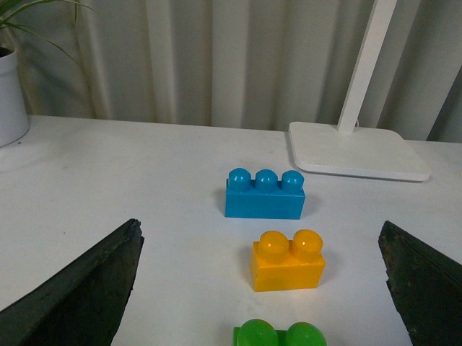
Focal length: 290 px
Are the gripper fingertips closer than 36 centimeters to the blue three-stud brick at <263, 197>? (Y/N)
Y.
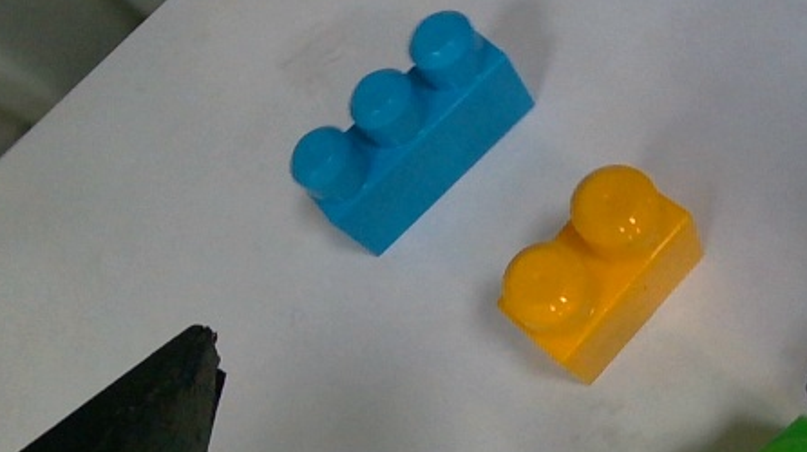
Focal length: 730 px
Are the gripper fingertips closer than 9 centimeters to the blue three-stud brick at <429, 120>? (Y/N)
N.
